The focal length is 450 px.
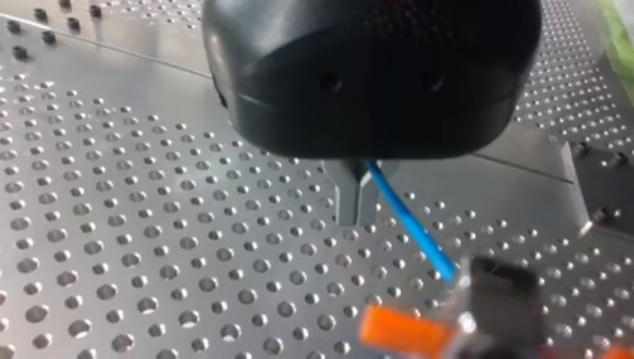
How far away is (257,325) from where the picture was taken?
0.211 m

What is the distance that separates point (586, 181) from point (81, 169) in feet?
1.114

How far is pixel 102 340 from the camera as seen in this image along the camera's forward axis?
0.193m

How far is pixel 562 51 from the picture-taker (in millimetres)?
525

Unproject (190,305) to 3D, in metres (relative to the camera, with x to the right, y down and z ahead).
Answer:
(-0.061, 0.052, 0.211)

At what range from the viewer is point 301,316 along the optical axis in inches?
8.55

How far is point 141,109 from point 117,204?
0.091m

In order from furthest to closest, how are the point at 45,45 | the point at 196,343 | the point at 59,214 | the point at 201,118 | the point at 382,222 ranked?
the point at 45,45
the point at 201,118
the point at 382,222
the point at 59,214
the point at 196,343

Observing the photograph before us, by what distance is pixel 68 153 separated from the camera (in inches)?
10.62

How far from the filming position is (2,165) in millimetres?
253

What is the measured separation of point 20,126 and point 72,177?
0.189 ft

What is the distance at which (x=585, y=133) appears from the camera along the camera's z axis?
1.293 feet

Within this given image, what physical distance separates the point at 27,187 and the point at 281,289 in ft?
0.488

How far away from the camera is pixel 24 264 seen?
0.214 m

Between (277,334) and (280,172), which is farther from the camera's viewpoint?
(280,172)

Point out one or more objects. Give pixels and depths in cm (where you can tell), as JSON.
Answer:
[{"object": "perforated table", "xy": [112, 225], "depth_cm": 24.2}, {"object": "orange-tabbed fork clip", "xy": [491, 295]}, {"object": "blue cable", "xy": [410, 228]}]

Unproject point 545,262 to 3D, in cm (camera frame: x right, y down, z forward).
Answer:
(13.3, 4.1, 27.1)

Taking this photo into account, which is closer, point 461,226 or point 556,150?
point 461,226
